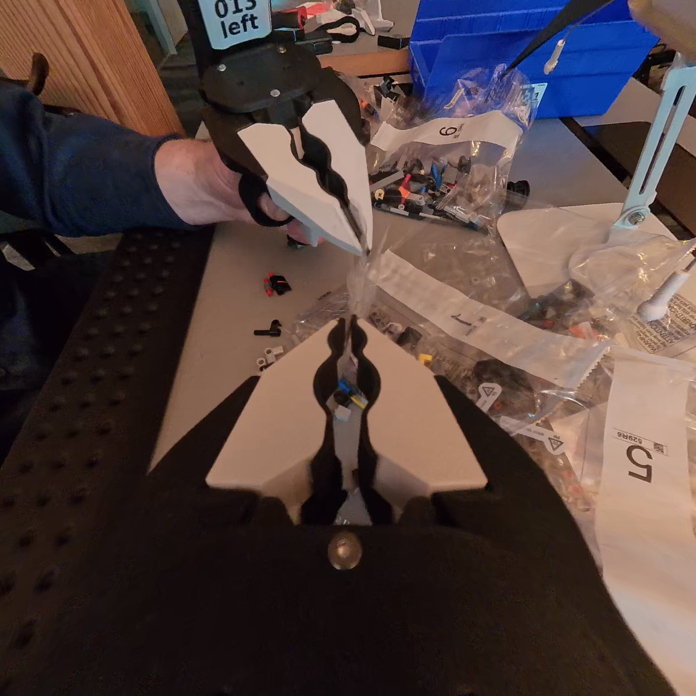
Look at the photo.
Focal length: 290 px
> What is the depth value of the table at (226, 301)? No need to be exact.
Approximately 0.30 m
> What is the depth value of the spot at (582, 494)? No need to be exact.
Approximately 0.17 m
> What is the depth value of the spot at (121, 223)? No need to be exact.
Approximately 0.32 m
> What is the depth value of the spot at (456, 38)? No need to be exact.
Approximately 0.37 m
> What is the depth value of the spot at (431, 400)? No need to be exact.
Approximately 0.09 m
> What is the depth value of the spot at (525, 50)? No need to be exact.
Approximately 0.35 m
